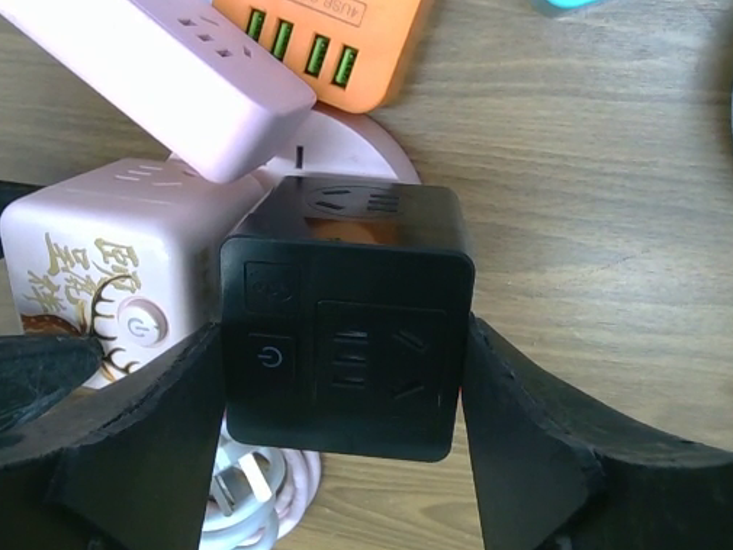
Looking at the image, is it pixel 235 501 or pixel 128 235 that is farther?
pixel 235 501

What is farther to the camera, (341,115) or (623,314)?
(623,314)

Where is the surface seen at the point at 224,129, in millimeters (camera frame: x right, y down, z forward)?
(-36, -36, 142)

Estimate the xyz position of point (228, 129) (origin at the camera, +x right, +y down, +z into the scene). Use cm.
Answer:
(-3.5, -3.6, 14.2)

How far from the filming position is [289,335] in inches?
5.32

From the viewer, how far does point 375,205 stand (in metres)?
0.16

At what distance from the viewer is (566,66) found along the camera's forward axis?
189mm

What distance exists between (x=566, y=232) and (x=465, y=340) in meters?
0.10

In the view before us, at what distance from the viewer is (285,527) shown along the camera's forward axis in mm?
267

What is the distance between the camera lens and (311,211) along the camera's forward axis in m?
0.15

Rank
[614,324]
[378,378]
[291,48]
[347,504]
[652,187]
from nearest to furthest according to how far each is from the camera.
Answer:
[378,378] → [291,48] → [652,187] → [614,324] → [347,504]

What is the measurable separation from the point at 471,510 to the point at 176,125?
211mm

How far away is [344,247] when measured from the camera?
126mm

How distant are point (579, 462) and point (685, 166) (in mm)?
165

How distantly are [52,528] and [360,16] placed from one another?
150mm

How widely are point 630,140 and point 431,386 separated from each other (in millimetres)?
119

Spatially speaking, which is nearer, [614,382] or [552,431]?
[552,431]

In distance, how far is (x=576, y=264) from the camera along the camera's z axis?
0.21m

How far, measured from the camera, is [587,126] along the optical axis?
0.638ft

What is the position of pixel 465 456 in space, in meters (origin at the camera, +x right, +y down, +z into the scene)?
(0.043, 0.080, 0.253)

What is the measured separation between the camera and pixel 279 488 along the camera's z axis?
0.26 meters

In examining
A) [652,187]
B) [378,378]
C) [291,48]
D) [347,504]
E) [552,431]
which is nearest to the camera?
[552,431]

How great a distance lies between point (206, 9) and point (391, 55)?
0.06 m
